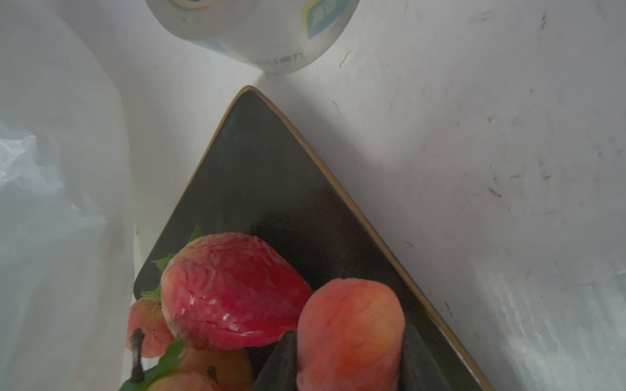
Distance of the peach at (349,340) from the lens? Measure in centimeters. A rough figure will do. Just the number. 8
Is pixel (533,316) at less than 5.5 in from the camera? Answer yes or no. yes
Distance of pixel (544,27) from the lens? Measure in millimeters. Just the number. 83
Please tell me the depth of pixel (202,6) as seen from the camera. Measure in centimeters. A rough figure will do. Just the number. 10
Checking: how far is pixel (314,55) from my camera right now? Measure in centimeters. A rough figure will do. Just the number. 13
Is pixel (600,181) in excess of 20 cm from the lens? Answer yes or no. no
